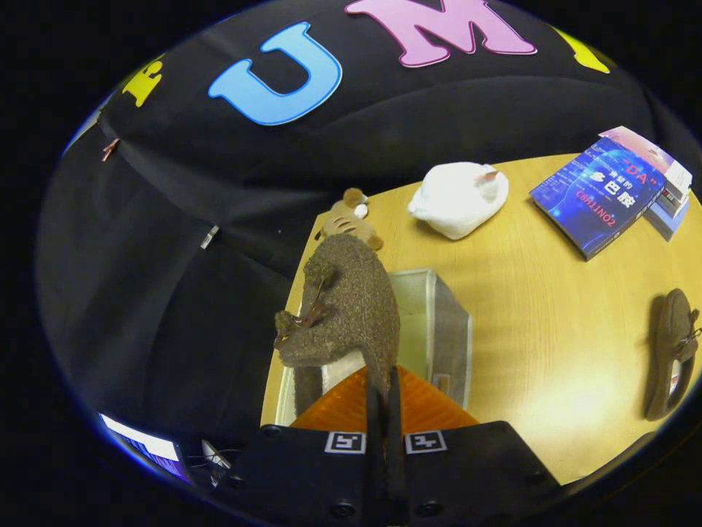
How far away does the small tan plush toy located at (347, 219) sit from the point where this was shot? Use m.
0.562 meters
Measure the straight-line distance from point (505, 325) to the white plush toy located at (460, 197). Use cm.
23.6 centimeters
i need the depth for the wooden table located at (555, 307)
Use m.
0.244 meters
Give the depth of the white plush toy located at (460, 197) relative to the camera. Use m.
0.337 meters
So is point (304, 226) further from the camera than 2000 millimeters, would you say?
no
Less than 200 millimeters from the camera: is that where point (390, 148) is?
no
